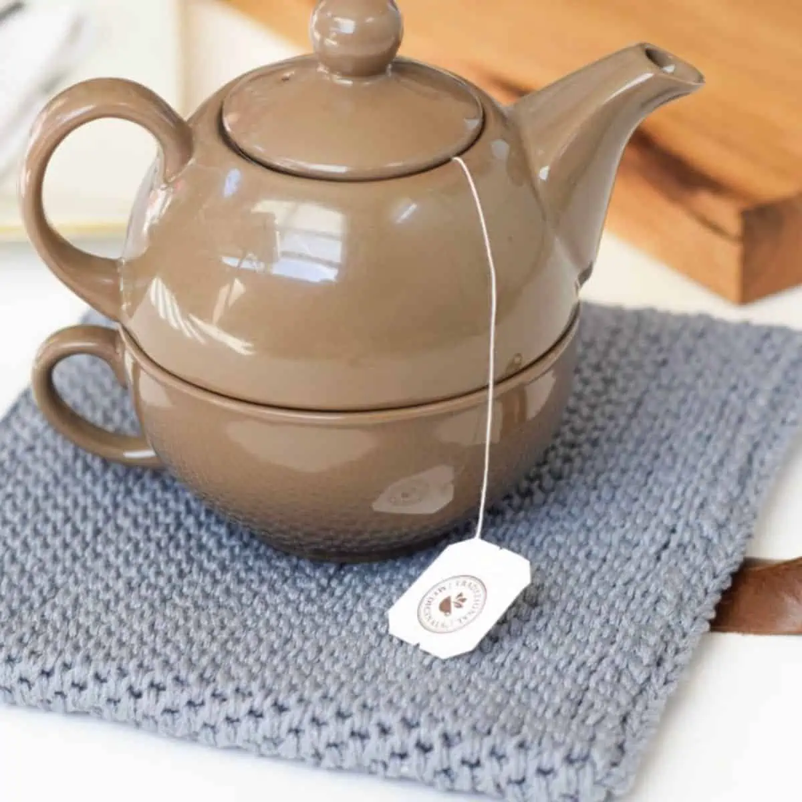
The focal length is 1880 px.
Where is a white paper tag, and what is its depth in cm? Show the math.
Location: (460, 597)
Edge pixels: (402, 639), (518, 554)
Apparent size = √((518 - 402)² + (639 - 554)²) = 144 px
Real size ≈ 3.7 cm
Distance = focal length × real size / apparent size = 1880 × 3.7 / 144 = 48.3 cm
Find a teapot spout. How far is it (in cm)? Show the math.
Location: (593, 137)
Edge pixels: (556, 235), (641, 44)
Apparent size = √((641 - 556)² + (235 - 44)²) = 209 px
Real size ≈ 5.4 cm
Distance = focal length × real size / apparent size = 1880 × 5.4 / 209 = 48.6 cm
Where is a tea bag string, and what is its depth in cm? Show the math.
Location: (493, 341)
Edge pixels: (461, 159), (480, 537)
Apparent size = √((480 - 461)² + (537 - 159)²) = 378 px
Real size ≈ 9.3 cm
Distance = focal length × real size / apparent size = 1880 × 9.3 / 378 = 46.3 cm
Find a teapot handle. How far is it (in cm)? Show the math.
Location: (45, 143)
Edge pixels: (63, 280), (120, 80)
Apparent size = √((120 - 63)² + (280 - 80)²) = 208 px
Real size ≈ 5.2 cm
Distance = focal length × real size / apparent size = 1880 × 5.2 / 208 = 47.0 cm
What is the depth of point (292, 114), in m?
0.467
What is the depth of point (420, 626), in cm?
47.9
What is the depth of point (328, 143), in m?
0.460
